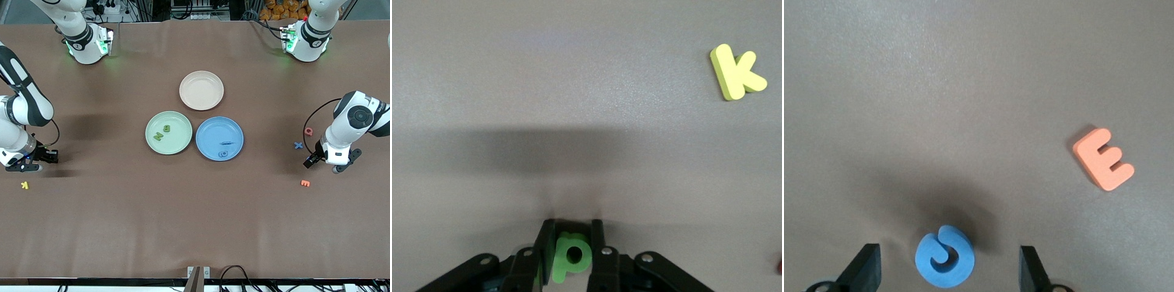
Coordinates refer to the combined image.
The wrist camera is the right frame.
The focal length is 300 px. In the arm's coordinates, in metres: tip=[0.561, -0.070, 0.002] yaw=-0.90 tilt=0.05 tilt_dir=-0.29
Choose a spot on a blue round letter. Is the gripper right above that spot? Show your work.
Blue round letter: pixel (944, 257)
Spot straight below the gripper: (949, 264)
Error right in the picture ≈ -0.003 m
Error up in the picture ≈ 0.004 m
Picture right, in the arm's axes = (cos(yaw), sin(yaw)) = (cos(-0.90), sin(-0.90)) = (0.622, -0.783)
Picture up, in the arm's axes = (-sin(yaw), cos(yaw)) = (0.783, 0.622)
Move = error right × picture right + error up × picture up = -0.003 × (0.622, -0.783) + 0.004 × (0.783, 0.622) = (0.001, 0.005) m
Goal = tip + move = (0.561, -0.070) + (0.001, 0.005) = (0.562, -0.065) m
Distance to move = √(0.001² + 0.005²) = 0.005 m
Lined up (within 0.02 m)? 0.005 < 0.02, so yes
